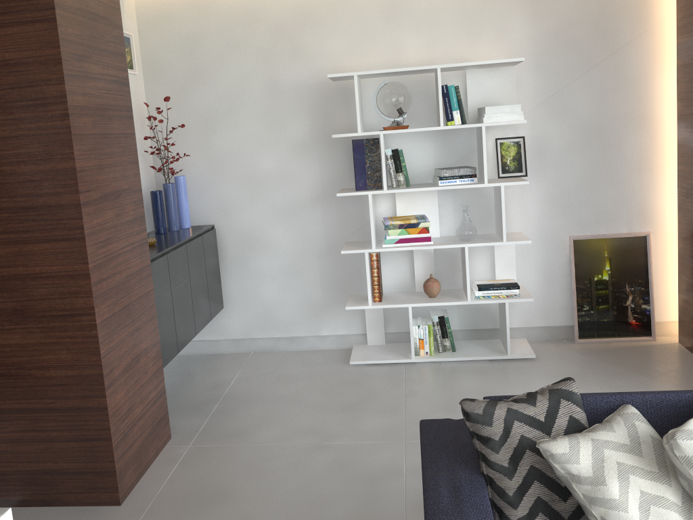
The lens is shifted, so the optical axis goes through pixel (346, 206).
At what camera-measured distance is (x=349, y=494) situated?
96.5 inches

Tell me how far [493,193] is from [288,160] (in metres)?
1.36

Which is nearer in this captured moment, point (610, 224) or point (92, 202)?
point (92, 202)

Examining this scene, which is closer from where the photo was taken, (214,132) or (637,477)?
(637,477)

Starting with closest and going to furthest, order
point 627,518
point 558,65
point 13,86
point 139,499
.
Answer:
point 627,518
point 13,86
point 139,499
point 558,65

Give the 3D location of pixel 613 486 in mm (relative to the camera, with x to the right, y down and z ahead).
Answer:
(676, 708, 1513)

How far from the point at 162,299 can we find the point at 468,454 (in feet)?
6.29

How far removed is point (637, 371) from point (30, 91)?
337 centimetres

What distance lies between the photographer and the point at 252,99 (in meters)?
3.94

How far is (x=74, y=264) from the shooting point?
93.3 inches

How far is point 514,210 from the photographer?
388 centimetres

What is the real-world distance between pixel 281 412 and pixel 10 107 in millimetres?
1992

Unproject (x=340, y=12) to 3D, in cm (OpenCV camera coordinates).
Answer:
(-4, -124, 382)

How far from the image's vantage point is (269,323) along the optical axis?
4133mm

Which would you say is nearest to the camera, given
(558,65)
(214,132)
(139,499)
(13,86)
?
(13,86)

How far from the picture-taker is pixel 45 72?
228 cm

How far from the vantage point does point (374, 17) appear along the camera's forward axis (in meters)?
3.80

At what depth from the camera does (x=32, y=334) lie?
2427mm

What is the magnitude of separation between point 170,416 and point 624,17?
3548mm

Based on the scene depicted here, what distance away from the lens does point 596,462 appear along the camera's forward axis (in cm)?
157

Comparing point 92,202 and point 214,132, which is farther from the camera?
point 214,132

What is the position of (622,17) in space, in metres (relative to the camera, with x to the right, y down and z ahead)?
(1.69, -1.16, 3.66)

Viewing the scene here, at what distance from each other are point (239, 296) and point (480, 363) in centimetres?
166
